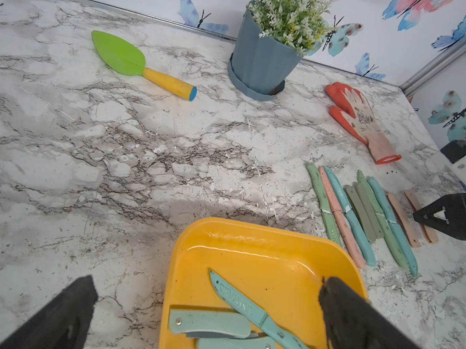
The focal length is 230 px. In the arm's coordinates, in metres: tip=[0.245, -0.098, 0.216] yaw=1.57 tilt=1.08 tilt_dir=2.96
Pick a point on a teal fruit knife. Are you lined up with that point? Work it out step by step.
Teal fruit knife: pixel (226, 291)
Going straight down, the gripper lands at: (146, 306)
Error right in the image ~ 0.093 m
Error up in the image ~ 0.015 m
Image right, in the arm's axes = (cos(yaw), sin(yaw)) = (cos(1.57), sin(1.57)) = (0.001, 1.000)
Image up, in the arm's axes = (-sin(yaw), cos(yaw)) = (-1.000, 0.001)
Move = error right * image right + error up * image up = 0.093 * (0.001, 1.000) + 0.015 * (-1.000, 0.001) = (-0.015, 0.093) m
New position = tip + move = (0.245, -0.098) + (-0.015, 0.093) = (0.230, -0.005) m
Length of the move = sqrt((-0.015)**2 + 0.093**2) = 0.094 m
Lined up (within 0.02 m)? 0.094 >= 0.02, so no
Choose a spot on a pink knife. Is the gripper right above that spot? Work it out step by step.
Pink knife: pixel (346, 231)
Going straight down, the gripper lands at: (146, 306)
Error right in the image ~ 0.303 m
Error up in the image ~ 0.099 m
Image right, in the arm's axes = (cos(yaw), sin(yaw)) = (cos(1.57), sin(1.57)) = (0.001, 1.000)
Image up, in the arm's axes = (-sin(yaw), cos(yaw)) = (-1.000, 0.001)
Move = error right * image right + error up * image up = 0.303 * (0.001, 1.000) + 0.099 * (-1.000, 0.001) = (-0.099, 0.303) m
New position = tip + move = (0.245, -0.098) + (-0.099, 0.303) = (0.146, 0.205) m
Length of the move = sqrt((-0.099)**2 + 0.303**2) = 0.319 m
Lined up (within 0.02 m)? 0.319 >= 0.02, so no
